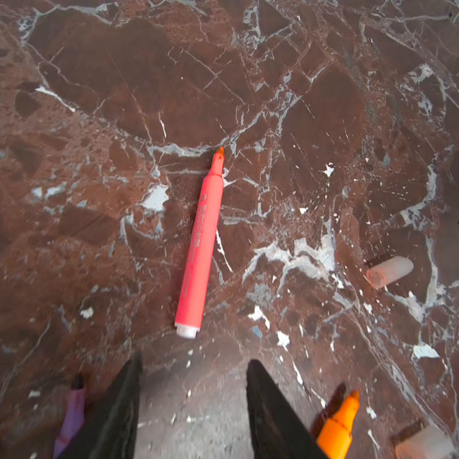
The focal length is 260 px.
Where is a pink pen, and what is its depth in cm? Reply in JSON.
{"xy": [188, 319], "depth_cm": 14.8}
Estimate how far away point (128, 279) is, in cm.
15.7
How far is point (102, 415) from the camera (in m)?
0.069
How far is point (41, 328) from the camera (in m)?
0.138
